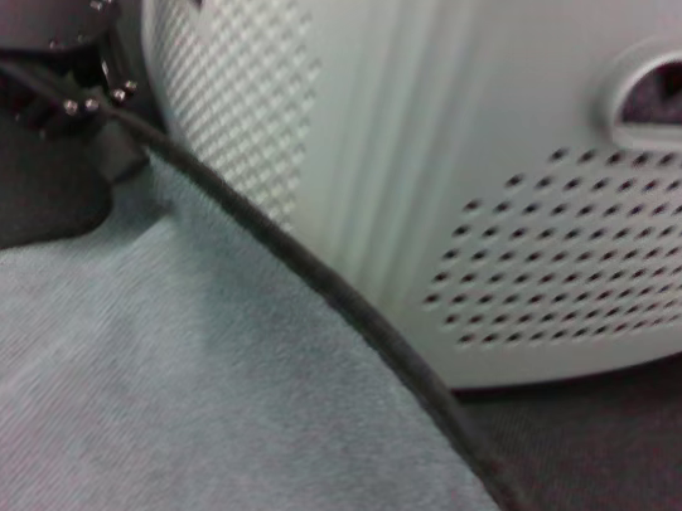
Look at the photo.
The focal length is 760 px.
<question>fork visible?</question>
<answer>No.</answer>
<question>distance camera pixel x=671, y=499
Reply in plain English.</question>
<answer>It's about 0.286 metres away.</answer>
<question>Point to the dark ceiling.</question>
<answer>I can't tell, because I don't see any dark ceiling.</answer>
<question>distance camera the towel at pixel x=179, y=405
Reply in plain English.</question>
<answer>Roughly 0.272 metres.</answer>
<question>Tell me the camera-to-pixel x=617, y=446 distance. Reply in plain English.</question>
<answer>0.301 metres from the camera.</answer>
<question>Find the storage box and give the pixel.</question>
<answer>x=431, y=154</answer>
